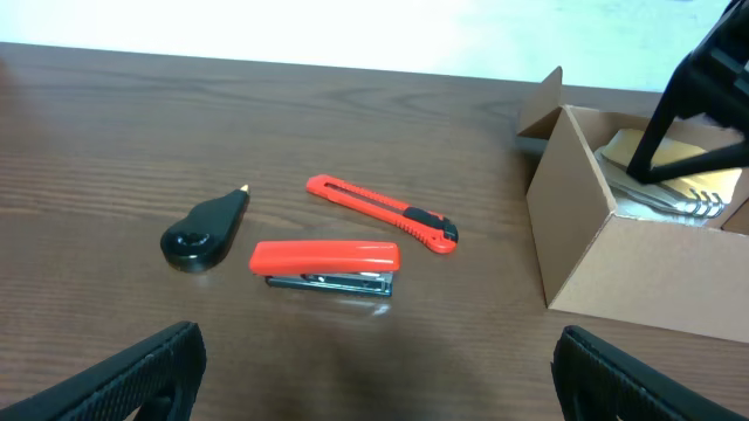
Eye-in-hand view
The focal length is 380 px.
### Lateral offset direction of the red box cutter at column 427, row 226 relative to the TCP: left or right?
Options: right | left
right

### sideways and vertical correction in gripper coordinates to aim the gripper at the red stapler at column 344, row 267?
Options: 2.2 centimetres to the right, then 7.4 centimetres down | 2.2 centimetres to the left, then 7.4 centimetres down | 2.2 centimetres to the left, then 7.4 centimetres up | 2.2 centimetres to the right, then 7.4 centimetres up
2.2 centimetres to the left, then 7.4 centimetres down

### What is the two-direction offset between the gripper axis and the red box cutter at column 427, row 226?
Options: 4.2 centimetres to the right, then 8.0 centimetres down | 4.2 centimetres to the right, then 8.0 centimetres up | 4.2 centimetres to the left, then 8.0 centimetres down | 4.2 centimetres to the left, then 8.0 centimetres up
4.2 centimetres to the right, then 8.0 centimetres down

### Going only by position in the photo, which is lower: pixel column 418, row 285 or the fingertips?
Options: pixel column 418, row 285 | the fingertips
the fingertips

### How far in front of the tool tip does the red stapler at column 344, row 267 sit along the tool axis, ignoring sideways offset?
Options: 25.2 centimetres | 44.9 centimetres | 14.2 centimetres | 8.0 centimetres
14.2 centimetres

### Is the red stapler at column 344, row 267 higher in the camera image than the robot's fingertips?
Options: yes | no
yes

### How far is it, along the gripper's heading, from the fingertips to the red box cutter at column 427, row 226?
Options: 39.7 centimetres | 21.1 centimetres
21.1 centimetres

